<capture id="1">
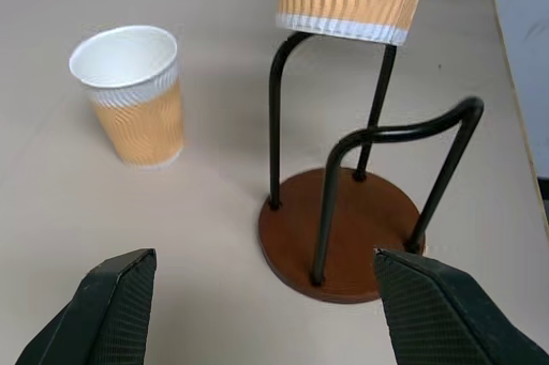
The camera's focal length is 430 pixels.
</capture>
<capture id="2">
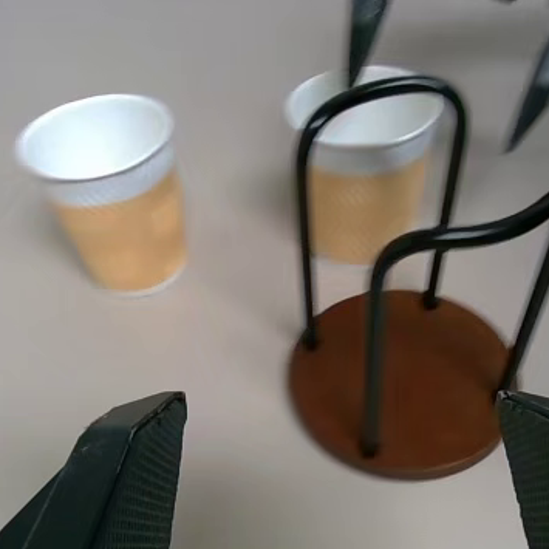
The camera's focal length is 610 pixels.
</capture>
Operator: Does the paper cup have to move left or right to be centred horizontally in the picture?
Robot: right
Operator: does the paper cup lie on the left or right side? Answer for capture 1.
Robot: left
